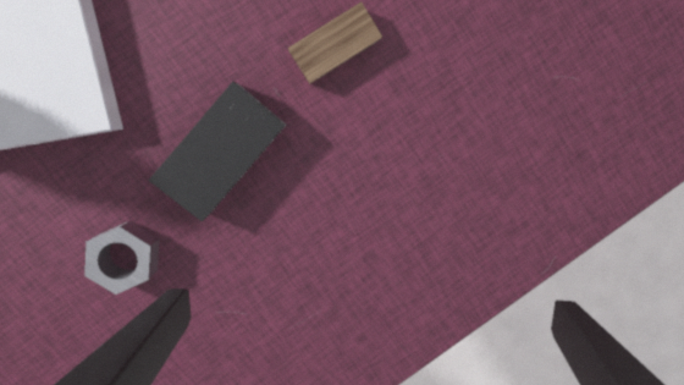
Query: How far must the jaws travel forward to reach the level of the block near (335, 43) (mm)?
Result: 246 millimeters.
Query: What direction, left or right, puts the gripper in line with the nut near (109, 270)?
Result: Left.
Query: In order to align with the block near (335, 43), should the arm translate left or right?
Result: Left.
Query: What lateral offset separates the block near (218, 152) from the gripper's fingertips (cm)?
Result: 10 centimeters left.
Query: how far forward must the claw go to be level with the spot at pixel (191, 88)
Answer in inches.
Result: 10 inches.
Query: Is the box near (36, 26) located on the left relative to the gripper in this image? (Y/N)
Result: Y.
